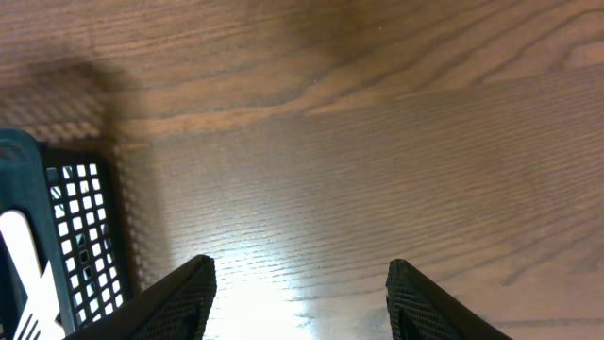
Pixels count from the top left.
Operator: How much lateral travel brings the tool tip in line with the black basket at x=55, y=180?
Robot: 160 millimetres left
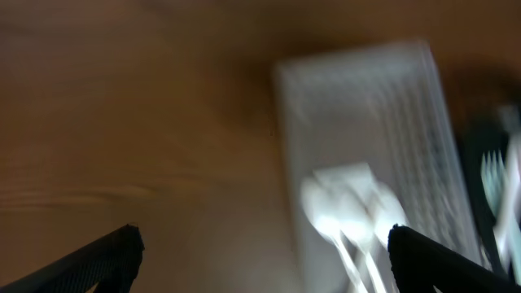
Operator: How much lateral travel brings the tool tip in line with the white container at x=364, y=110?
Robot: 116 millimetres right
